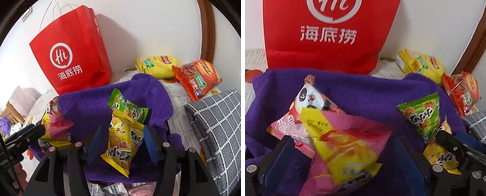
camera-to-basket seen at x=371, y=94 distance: 27 centimeters.
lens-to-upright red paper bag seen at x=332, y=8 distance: 20 centimeters.
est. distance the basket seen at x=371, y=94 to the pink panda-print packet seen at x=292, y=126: 16 centimeters.
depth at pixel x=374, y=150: 13 centimeters.
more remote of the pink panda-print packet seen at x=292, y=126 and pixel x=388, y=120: Pixel x=388, y=120.
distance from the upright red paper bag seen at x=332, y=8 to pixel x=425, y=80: 24 centimeters.
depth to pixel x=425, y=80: 32 centimeters.
